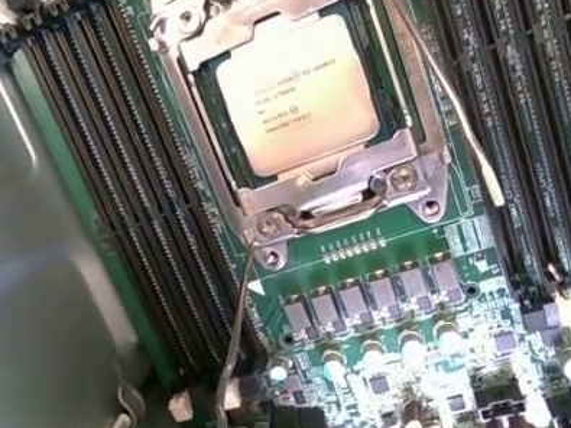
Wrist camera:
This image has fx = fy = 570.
What depth does the camera see the socketed cpu at <299, 96> at?
(a) 4.4 inches
(b) 7.0 inches
(b)
Between the socketed cpu at <299, 96> and the surface at <269, 402>, how far is it?
(a) 7.1 inches
(b) 3.0 inches
(c) 4.6 inches
(c)
Quick one: depth of the surface at <314, 38>?
(a) 6.9 inches
(b) 3.3 inches
(a)
Give me the depth of the surface at <109, 346>.
(a) 4.2 inches
(b) 8.2 inches
(b)
In this picture, how far from the camera is the surface at <560, 365>?
(a) 15.2 inches
(b) 30.7 inches
(c) 7.6 inches
(c)
Estimate depth: the surface at <427, 396>.
(a) 8.1 inches
(b) 5.1 inches
(a)
How far into the scene is the surface at <229, 367>, counting from the camera?
(a) 4.5 inches
(b) 8.0 inches
(b)
